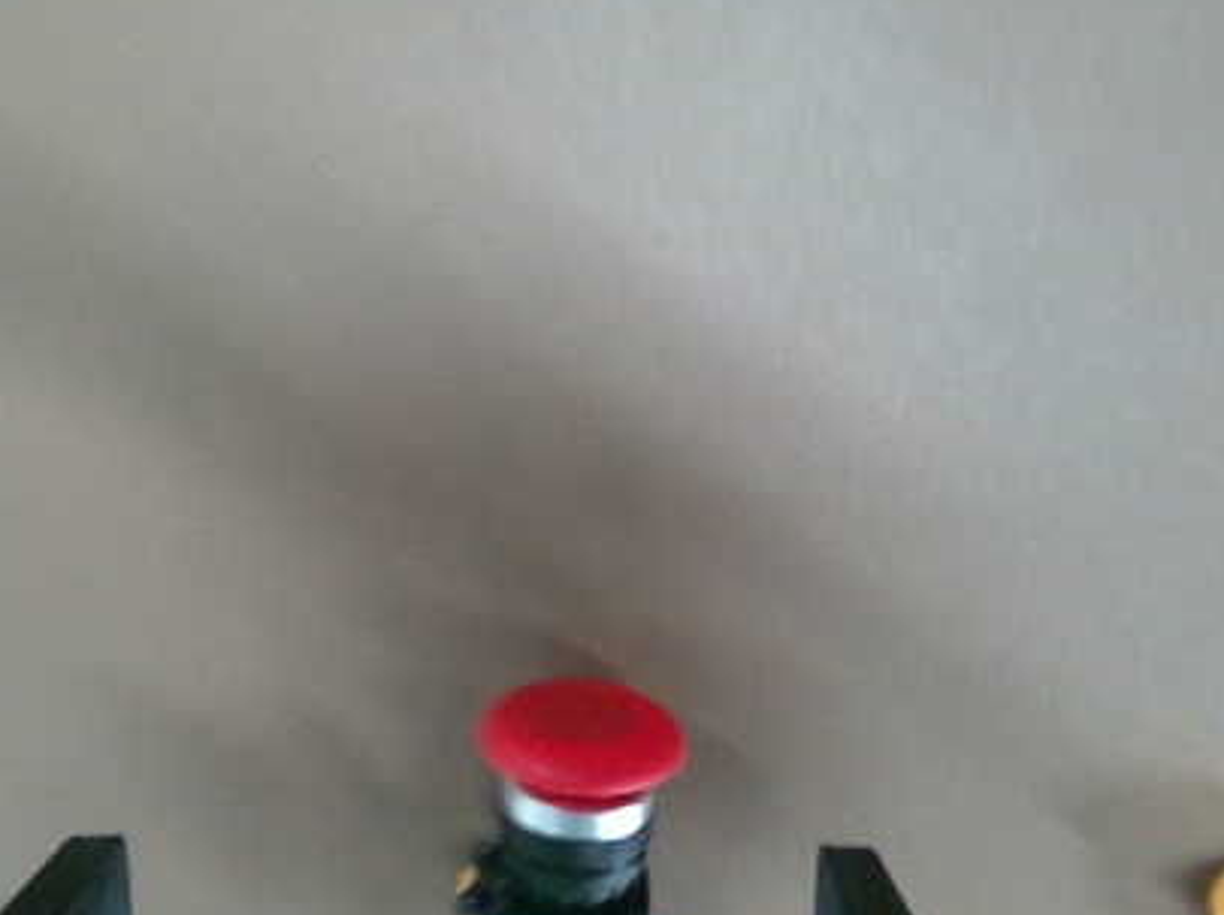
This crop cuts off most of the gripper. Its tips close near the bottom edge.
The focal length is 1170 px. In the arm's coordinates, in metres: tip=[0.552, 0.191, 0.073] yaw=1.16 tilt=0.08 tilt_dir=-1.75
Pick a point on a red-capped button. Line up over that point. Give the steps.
Red-capped button: at (584, 744)
Going straight down, the gripper lands at: (522, 726)
Offset right in the image ≈ 0.012 m
Offset up in the image ≈ -0.002 m
Image right, in the arm's axes = (cos(yaw), sin(yaw)) = (cos(1.16), sin(1.16)) = (0.399, 0.917)
Image up, in the arm's axes = (-sin(yaw), cos(yaw)) = (-0.917, 0.399)
Move = offset right × image right + offset up × image up = 0.012 × (0.399, 0.917) + (-0.002) × (-0.917, 0.399) = (0.007, 0.010) m
New position = tip + move = (0.552, 0.191) + (0.007, 0.010) = (0.559, 0.201) m
Distance to move = √(0.007² + 0.010²) = 0.012 m
Lined up already (within 0.02 m)? 0.012 < 0.02, so yes
